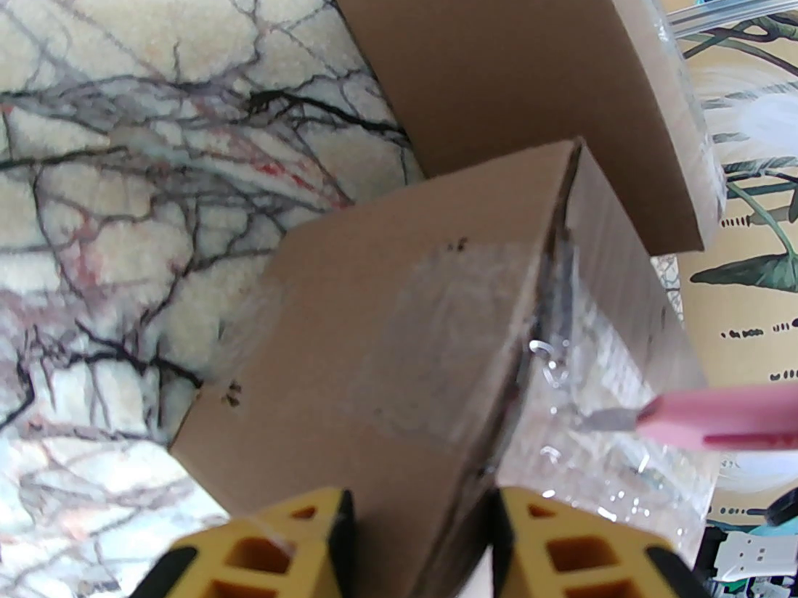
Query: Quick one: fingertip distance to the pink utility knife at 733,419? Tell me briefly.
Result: Right now, the pink utility knife at 733,419 is 7.1 centimeters from the gripper tips.
